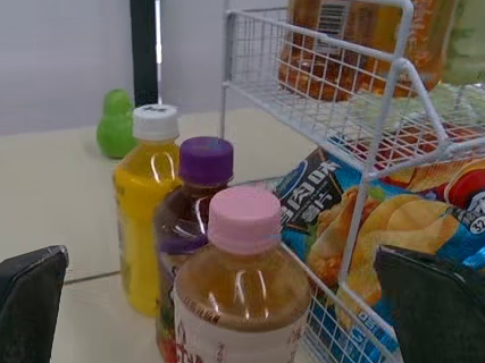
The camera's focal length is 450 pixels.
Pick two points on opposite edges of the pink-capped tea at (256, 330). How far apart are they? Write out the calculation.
Real span ≈ 5.7 cm
Edge pixels: (176, 330), (302, 330)
Apparent span = 302 − 176 = 126 px
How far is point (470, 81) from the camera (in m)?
0.342
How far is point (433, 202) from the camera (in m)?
0.282
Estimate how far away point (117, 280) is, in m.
0.383
